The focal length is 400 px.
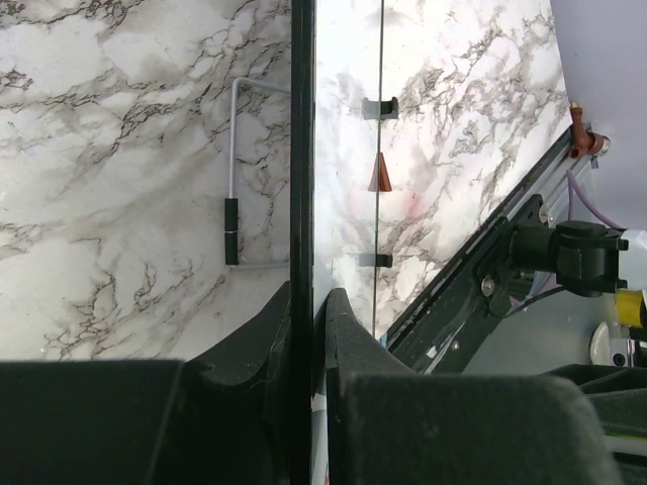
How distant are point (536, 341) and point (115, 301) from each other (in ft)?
2.13

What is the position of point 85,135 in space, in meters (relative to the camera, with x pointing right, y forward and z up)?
(-0.158, 0.257, 0.073)

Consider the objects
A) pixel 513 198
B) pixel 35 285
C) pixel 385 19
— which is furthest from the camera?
pixel 513 198

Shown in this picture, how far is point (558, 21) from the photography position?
62.5 centimetres

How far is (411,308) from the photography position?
471 millimetres

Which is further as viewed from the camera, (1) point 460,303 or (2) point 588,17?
(2) point 588,17

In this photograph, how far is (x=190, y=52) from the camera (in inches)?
11.46

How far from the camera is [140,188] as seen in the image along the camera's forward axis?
0.917 ft

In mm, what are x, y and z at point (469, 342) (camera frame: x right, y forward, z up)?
(198, 544, -131)

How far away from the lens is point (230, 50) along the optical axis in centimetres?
30.9

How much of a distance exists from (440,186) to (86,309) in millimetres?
386

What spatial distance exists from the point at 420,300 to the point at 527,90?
0.36 metres

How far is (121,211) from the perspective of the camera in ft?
0.90

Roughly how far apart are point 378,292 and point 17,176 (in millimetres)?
326

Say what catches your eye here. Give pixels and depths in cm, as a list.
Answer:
- black grip (235, 202): 31.5 cm

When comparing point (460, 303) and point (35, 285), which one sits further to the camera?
point (460, 303)

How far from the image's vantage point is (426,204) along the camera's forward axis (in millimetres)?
466

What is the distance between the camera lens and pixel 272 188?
1.124ft
